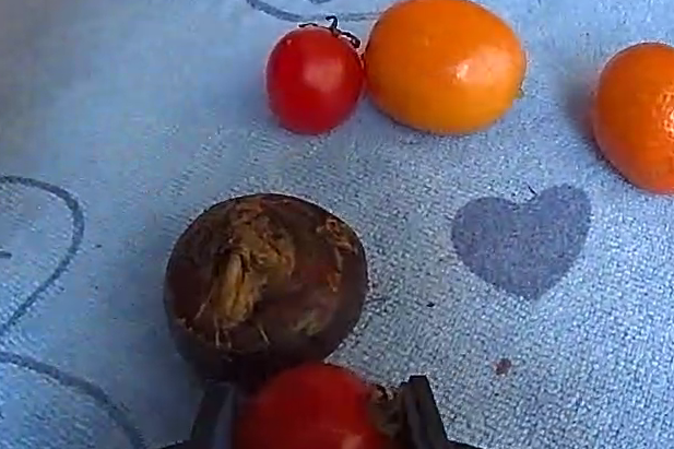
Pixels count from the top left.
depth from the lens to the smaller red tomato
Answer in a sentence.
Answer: From the lens, the smaller red tomato is about 16.4 cm away.
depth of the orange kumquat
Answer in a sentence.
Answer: From the lens, the orange kumquat is about 15.6 cm away.
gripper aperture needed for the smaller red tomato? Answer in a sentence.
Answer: The span of the smaller red tomato from edge to edge is 2.7 cm.
